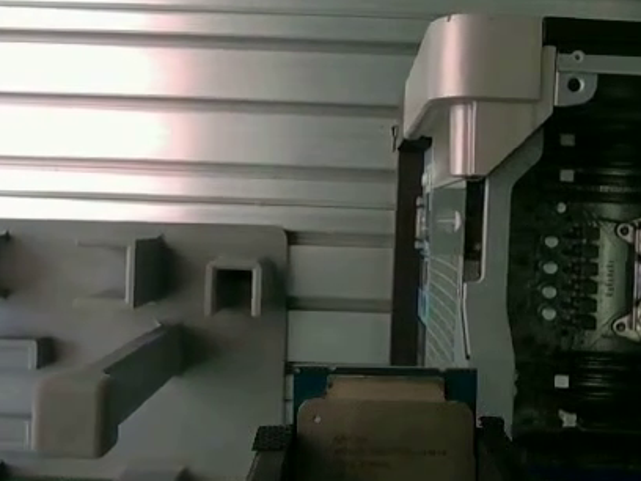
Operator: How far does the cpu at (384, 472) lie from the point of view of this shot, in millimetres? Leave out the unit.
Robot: 151
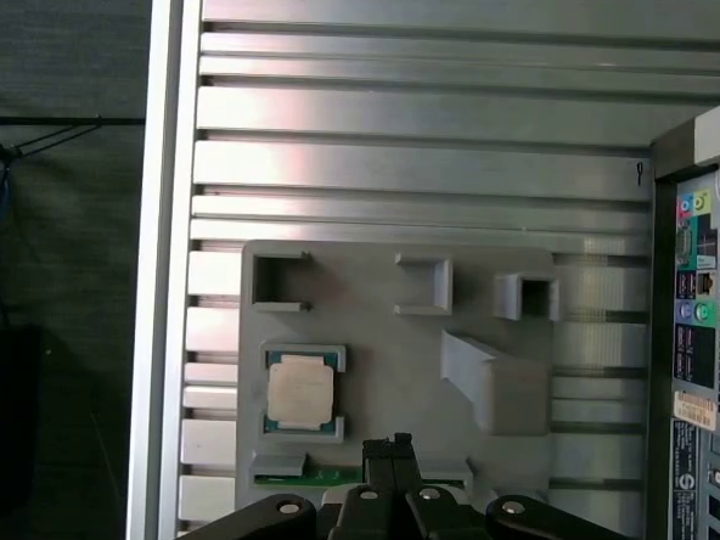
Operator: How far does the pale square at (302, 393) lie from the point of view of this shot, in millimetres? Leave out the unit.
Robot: 319
